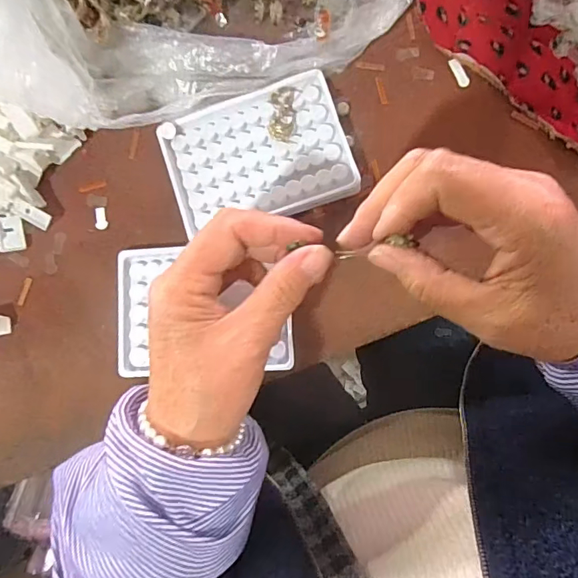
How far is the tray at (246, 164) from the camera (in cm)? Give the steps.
Edge pixels: (172, 186), (343, 129)
Actual span ~ 13.5 cm
Span in pixels = sqrt((343 - 172)**2 + (186 - 129)**2) = 180 px
Focal length ~ 470 px
Depth = focal length * actual span / span in pixels = 470 * 13.5 / 180 = 35.2 cm
